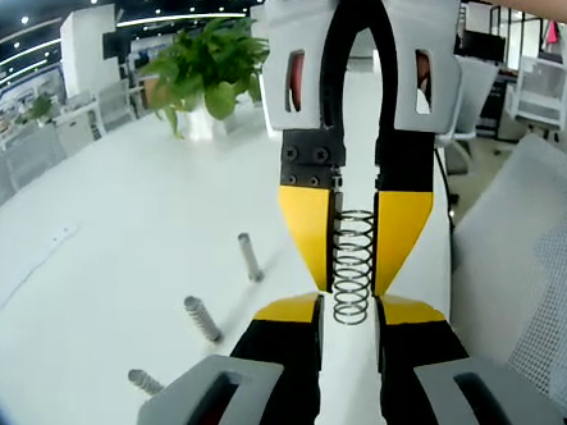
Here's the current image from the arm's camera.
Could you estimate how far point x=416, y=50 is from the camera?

About 7.9 cm.

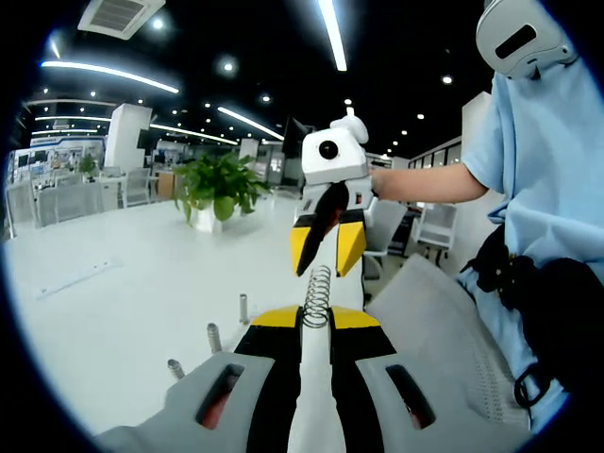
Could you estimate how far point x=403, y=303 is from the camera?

About 30.0 cm.

